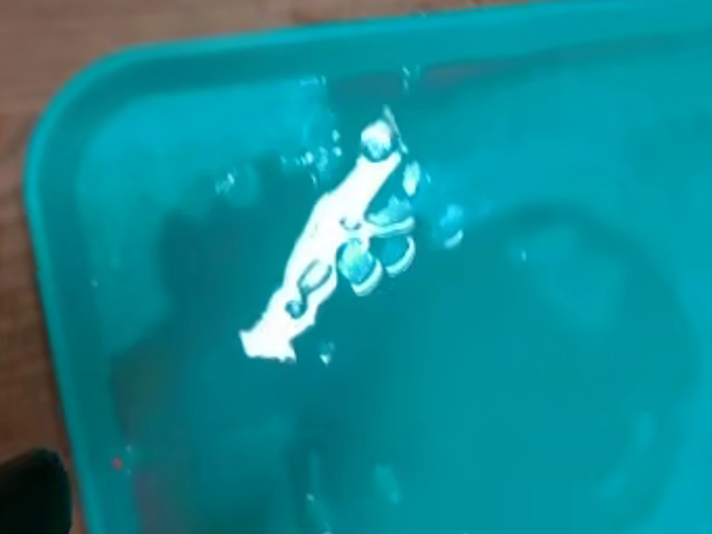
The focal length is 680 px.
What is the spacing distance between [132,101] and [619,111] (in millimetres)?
199

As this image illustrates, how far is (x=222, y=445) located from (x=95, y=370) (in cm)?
5.1

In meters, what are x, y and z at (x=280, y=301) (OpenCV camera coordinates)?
(-0.027, 0.013, 0.254)

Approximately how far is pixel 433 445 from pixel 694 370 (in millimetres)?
125

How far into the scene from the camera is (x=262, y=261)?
25.3cm

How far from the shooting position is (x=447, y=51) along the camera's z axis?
0.882 ft

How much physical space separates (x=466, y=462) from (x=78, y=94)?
19.5 cm

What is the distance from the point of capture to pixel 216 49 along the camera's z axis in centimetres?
23.8

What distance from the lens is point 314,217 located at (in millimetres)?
258

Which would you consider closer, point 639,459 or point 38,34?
point 38,34

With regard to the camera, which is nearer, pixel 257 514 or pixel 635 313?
pixel 257 514

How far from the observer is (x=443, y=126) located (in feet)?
0.887

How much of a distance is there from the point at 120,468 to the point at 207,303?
63 millimetres

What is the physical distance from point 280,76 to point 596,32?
0.138 meters

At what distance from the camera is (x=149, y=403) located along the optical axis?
243 millimetres

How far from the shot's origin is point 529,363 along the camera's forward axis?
27.4cm

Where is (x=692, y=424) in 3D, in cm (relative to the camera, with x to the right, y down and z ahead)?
(14.8, 6.9, 29.0)

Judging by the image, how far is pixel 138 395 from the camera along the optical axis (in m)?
0.242

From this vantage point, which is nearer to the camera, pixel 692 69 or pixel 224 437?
pixel 224 437

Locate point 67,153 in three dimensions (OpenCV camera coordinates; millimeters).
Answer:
(-97, -39, 234)

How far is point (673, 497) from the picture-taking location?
28.7 cm
